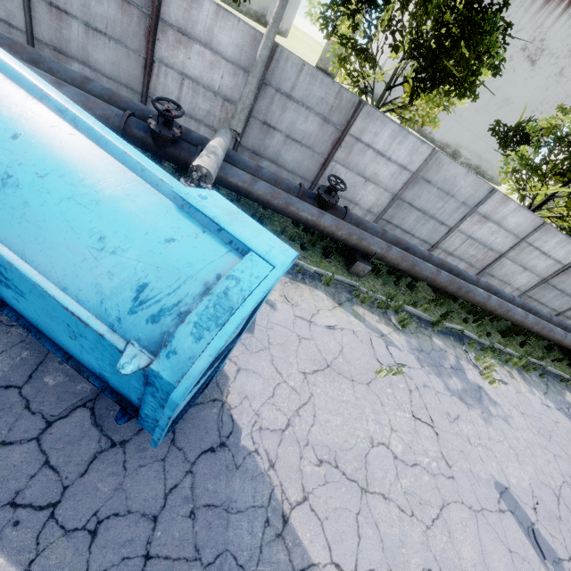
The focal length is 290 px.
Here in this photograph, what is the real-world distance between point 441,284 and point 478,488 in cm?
553

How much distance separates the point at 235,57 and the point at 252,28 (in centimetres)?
79

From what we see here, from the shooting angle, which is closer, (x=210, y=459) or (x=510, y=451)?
(x=210, y=459)

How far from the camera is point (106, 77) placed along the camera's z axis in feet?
26.7

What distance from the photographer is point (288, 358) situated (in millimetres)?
5645

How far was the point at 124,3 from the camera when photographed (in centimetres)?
703

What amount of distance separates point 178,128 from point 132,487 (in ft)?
22.3

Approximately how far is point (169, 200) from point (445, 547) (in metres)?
6.52

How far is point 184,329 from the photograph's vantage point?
2203mm

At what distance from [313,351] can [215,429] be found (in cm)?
259

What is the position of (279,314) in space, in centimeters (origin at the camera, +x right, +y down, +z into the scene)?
(-13, 64, 633)

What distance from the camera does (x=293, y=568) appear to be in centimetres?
353

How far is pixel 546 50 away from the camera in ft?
178

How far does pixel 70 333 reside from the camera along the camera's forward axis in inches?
113

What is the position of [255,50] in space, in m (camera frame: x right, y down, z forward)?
(-0.80, -6.32, 7.68)

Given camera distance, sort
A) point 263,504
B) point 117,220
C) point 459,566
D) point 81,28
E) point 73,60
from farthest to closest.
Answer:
point 73,60
point 81,28
point 459,566
point 263,504
point 117,220

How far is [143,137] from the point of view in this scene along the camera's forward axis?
6.42 metres

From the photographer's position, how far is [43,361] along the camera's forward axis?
3.73 metres

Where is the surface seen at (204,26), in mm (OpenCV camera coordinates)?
(-2085, -6692, 7371)

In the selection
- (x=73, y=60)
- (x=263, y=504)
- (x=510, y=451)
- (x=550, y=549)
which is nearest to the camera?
(x=263, y=504)

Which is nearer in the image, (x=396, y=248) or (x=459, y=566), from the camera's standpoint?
(x=459, y=566)

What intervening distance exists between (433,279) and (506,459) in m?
4.91

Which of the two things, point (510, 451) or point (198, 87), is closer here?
point (510, 451)
